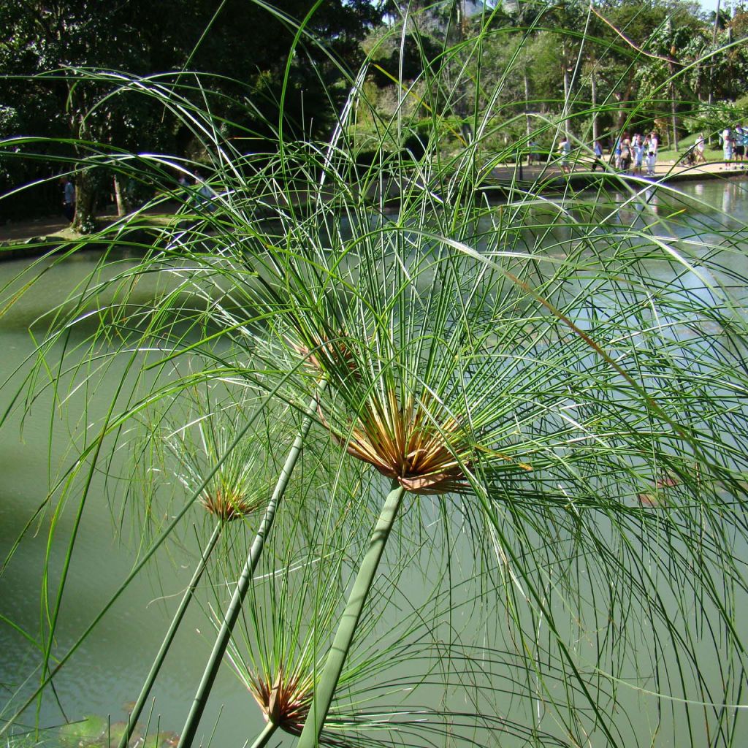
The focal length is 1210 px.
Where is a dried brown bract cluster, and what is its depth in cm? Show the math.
Position in the image: (283, 700)
Edge pixels: (250, 676), (306, 719)
Apparent span = sqrt((306 - 250)^2 + (719 - 676)^2) = 71 px
Real span: about 6.1 cm
Distance = focal length * real span / apparent span = 1210 * 6.1 / 71 = 104.0 cm
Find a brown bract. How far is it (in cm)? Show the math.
Position in the image: (409, 445)
Edge pixels: (322, 416), (467, 481)
Apparent span = sqrt((467 - 322)^2 + (481 - 416)^2) = 159 px
Real span: about 12.7 cm
Distance = focal length * real span / apparent span = 1210 * 12.7 / 159 = 96.6 cm
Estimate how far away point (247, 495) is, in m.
1.24
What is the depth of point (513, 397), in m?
0.97
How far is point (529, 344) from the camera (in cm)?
102.4
